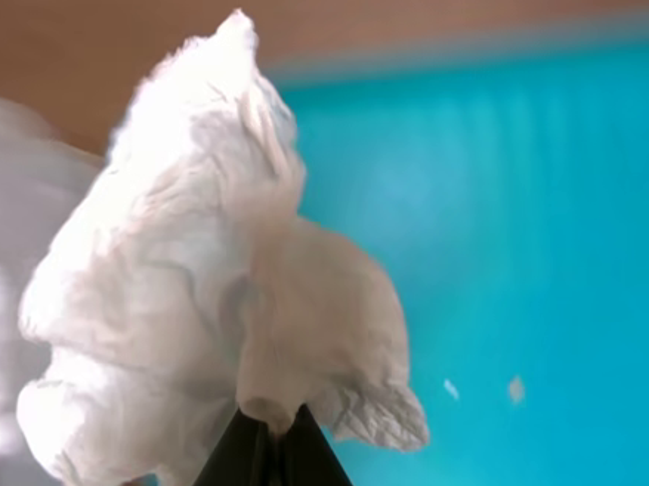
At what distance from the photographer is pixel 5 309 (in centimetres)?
24.0

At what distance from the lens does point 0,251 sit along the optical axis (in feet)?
0.783

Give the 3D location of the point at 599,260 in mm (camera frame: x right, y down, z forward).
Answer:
(133, 9, 247)

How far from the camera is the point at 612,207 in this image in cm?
24.7

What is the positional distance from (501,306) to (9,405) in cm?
26.2

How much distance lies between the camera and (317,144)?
24.3 centimetres

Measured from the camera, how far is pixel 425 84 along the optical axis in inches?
9.64

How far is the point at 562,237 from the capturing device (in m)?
0.247

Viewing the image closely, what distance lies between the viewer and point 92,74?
244mm

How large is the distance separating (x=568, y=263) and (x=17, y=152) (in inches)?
11.28

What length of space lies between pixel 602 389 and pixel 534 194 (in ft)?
0.332

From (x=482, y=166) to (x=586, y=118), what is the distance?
5.4 centimetres

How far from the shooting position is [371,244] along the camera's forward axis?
245 mm

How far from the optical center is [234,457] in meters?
0.067

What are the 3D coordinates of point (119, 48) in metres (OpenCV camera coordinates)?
(-0.109, -0.103, 0.245)

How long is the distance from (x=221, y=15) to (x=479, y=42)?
131 mm

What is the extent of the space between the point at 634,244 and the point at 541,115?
7.7cm

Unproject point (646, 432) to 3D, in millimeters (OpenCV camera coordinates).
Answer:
(156, 93, 248)
